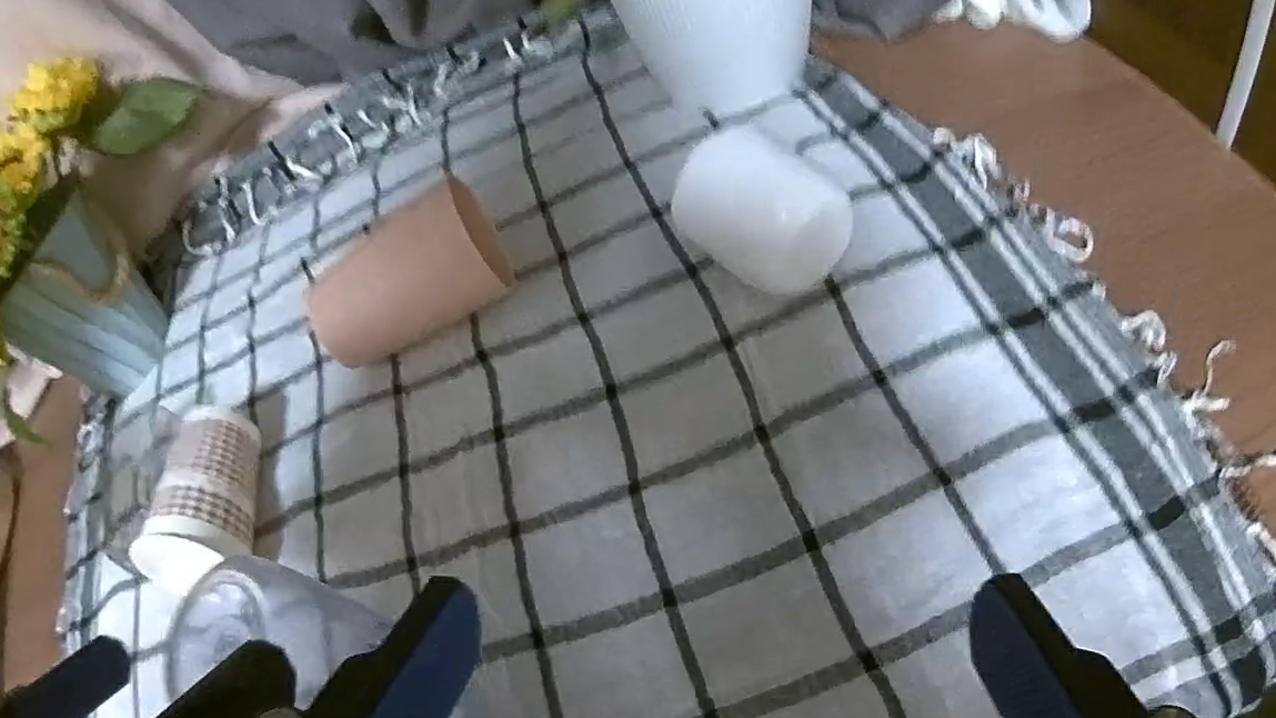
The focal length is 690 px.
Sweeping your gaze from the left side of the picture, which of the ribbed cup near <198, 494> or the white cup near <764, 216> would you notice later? The white cup.
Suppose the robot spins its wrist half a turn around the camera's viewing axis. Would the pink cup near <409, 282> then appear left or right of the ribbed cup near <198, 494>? Left.
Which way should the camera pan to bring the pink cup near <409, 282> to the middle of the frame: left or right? Left.
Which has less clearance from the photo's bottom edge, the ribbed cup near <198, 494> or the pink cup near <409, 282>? The ribbed cup.
